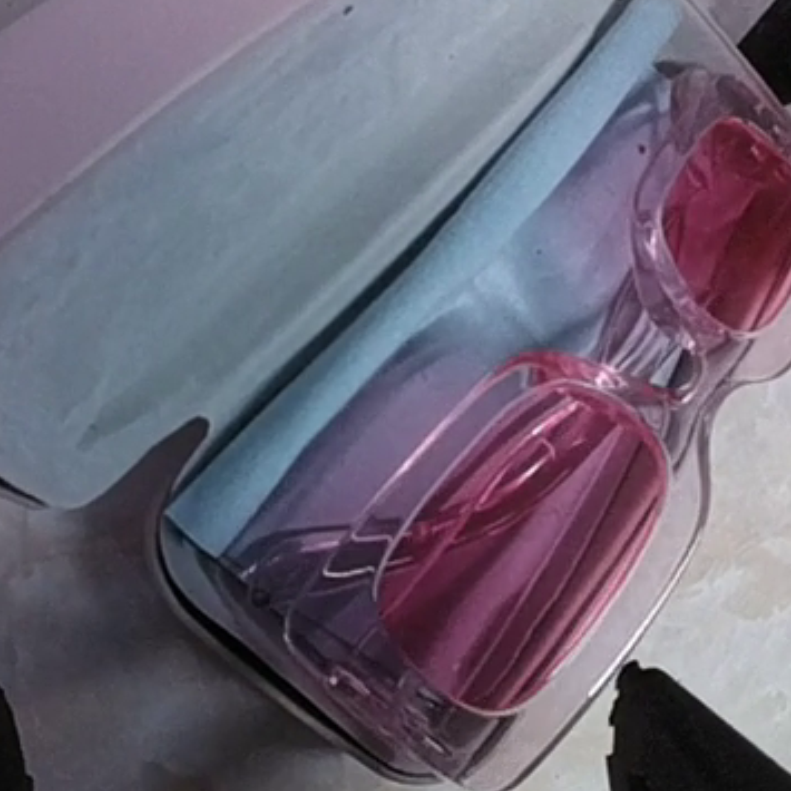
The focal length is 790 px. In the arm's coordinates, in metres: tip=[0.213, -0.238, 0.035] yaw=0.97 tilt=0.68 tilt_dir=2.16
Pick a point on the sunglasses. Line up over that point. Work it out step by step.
Sunglasses: at (593, 469)
Going straight down, the gripper lands at: (292, 700)
Error right in the image ≈ 0.043 m
Error up in the image ≈ 0.032 m
Image right, in the arm's axes = (cos(yaw), sin(yaw)) = (cos(0.97), sin(0.97)) = (0.565, 0.825)
Image up, in the arm's axes = (-sin(yaw), cos(yaw)) = (-0.825, 0.565)
Move = error right × image right + error up × image up = 0.043 × (0.565, 0.825) + 0.032 × (-0.825, 0.565) = (-0.002, 0.054) m
Target = tip + move = (0.213, -0.238) + (-0.002, 0.054) = (0.211, -0.184) m
Distance to move = √((-0.002)² + 0.054²) = 0.054 m
Lined up already (within 0.02 m)? 0.054 ≥ 0.02, so no
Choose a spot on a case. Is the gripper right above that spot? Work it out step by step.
Case: at (152, 88)
Going straight down, the gripper lands at: (292, 700)
Error right in the image ≈ -0.025 m
Error up in the image ≈ 0.058 m
Image right, in the arm's axes = (cos(yaw), sin(yaw)) = (cos(0.97), sin(0.97)) = (0.565, 0.825)
Image up, in the arm's axes = (-sin(yaw), cos(yaw)) = (-0.825, 0.565)
Move = error right × image right + error up × image up = -0.025 × (0.565, 0.825) + 0.058 × (-0.825, 0.565) = (-0.062, 0.012) m
Target = tip + move = (0.213, -0.238) + (-0.062, 0.012) = (0.151, -0.226) m
Distance to move = √((-0.062)² + 0.012²) = 0.063 m
Lined up (within 0.02 m)? 0.063 ≥ 0.02, so no
